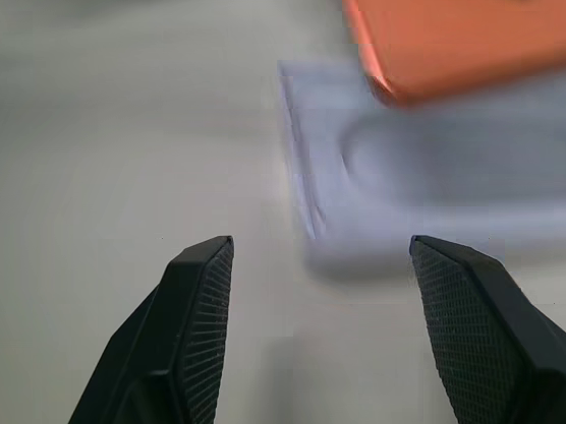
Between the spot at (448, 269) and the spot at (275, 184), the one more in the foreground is the spot at (448, 269).
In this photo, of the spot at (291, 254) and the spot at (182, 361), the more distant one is the spot at (291, 254).
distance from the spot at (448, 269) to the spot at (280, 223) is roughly 9 centimeters
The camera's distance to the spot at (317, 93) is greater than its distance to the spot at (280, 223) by 4 centimeters.
